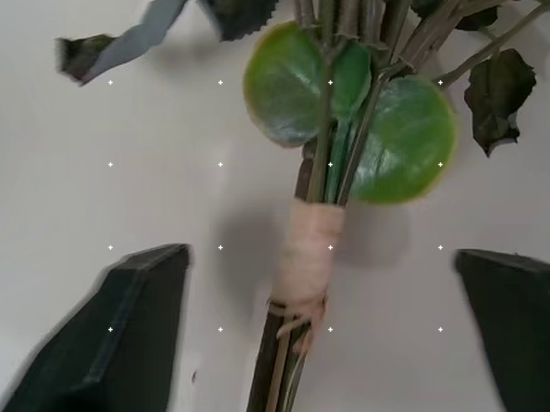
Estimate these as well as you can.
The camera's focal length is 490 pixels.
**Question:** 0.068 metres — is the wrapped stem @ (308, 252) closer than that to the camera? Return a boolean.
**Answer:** False

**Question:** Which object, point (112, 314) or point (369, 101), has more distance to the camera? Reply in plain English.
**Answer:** It's point (369, 101).

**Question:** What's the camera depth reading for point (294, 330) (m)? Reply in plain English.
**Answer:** 0.105 metres.

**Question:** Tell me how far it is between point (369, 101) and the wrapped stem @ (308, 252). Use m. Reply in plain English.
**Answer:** Around 0.035 metres, point to point.

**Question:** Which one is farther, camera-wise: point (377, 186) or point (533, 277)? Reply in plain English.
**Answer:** That would be point (377, 186).

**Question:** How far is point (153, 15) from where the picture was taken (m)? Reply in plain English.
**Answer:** Around 0.120 metres.

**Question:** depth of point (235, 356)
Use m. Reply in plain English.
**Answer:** About 0.124 metres.

